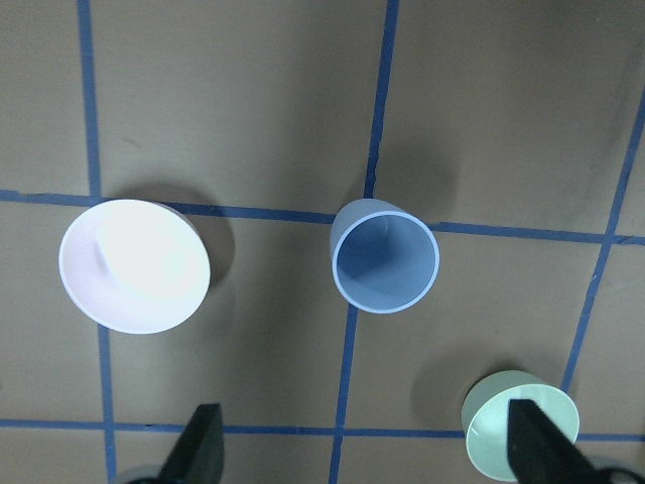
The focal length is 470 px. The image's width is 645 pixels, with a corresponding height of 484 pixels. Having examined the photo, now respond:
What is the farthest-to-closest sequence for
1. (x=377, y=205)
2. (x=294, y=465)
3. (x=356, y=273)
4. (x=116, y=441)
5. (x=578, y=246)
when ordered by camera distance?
(x=294, y=465)
(x=116, y=441)
(x=578, y=246)
(x=356, y=273)
(x=377, y=205)

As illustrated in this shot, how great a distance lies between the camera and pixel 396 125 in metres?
0.41

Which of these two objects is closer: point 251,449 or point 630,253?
point 630,253

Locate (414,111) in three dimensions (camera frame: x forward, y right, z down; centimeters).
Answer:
(40.5, 7.2, -11.1)

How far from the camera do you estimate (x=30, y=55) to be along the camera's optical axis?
366 millimetres

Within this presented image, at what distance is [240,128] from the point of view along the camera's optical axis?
0.40 m

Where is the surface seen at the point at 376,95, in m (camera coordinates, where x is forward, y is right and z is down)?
(0.397, 0.038, -0.123)

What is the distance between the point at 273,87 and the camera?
1.275ft

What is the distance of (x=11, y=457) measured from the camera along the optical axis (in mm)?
495

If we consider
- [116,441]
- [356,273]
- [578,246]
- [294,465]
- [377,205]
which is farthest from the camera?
[294,465]

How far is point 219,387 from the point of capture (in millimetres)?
494

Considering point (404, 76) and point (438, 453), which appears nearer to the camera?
point (404, 76)

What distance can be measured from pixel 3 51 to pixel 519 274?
49.3 centimetres

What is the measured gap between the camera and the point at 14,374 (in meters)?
0.47

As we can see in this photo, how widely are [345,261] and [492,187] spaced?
0.15m

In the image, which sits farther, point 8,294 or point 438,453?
point 438,453

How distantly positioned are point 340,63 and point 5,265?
0.35 meters

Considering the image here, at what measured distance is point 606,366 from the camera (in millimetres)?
536

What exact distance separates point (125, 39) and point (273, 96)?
121 millimetres

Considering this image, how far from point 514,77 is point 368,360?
30.7 cm

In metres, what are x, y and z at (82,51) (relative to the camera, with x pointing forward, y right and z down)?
(0.367, -0.195, -0.148)

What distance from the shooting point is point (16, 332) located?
1.478 feet

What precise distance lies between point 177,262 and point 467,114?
289 mm
